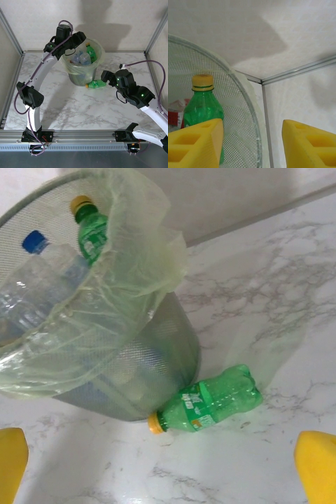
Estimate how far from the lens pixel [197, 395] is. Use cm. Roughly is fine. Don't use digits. thirty-six centimetres
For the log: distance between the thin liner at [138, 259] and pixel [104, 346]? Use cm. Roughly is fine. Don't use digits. eight centimetres
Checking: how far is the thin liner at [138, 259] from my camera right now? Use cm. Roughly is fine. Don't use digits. twenty-two centimetres
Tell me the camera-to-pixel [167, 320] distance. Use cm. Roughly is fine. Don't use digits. thirty-four centimetres
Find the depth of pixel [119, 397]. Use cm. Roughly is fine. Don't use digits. thirty-four centimetres
